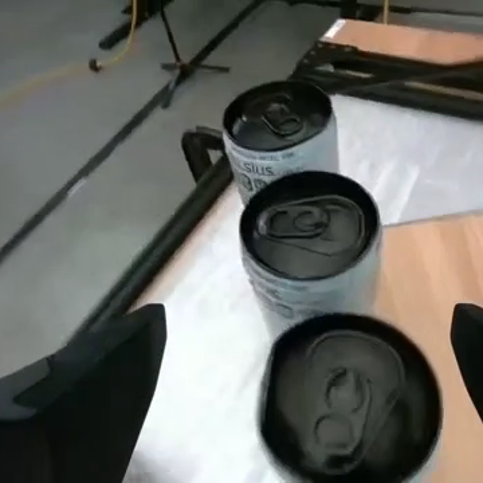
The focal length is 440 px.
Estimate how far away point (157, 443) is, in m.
0.323
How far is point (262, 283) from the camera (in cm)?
16.9
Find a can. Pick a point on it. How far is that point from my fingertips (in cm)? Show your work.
Where the fingertips would meet: pixel (304, 321), depth ≈ 11.0 cm
Can: pixel (279, 116), depth ≈ 21.1 cm
Ahead = object depth − fingertip depth = 21.1 − 11.0 = 10.1 cm
Right of the fingertips ≈ -0.3 cm
Down from the fingertips ≈ -8.2 cm
Straight-line distance = √(ahead² + right² + down²) = √(10.1² + (-0.3)² + (-8.2)²) = 13.0 cm
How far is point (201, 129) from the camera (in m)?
0.487
